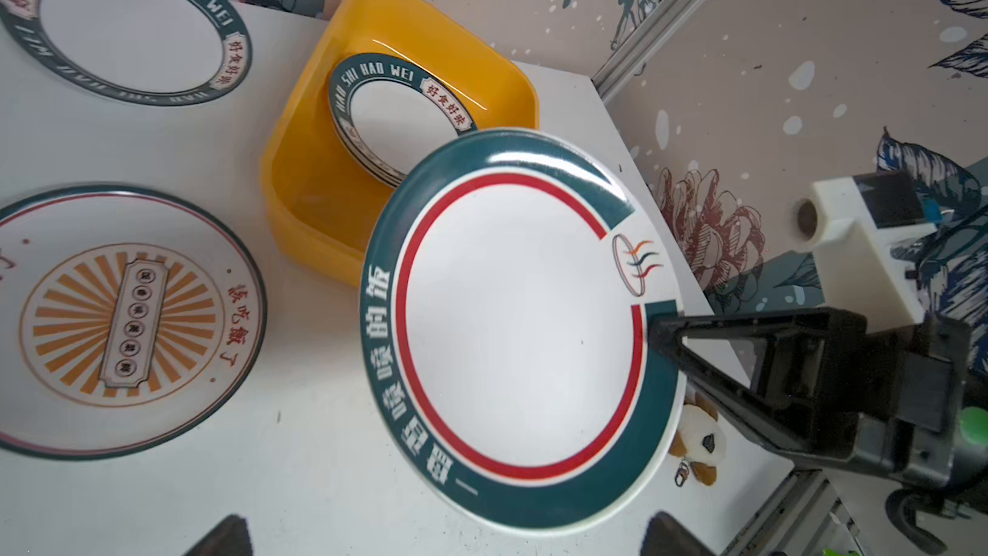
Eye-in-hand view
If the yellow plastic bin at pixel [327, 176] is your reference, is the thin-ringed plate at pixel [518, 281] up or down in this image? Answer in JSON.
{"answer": "down"}

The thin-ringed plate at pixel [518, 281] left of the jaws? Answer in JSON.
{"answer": false}

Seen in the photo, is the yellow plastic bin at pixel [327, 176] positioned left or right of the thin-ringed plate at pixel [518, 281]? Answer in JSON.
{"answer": "left"}

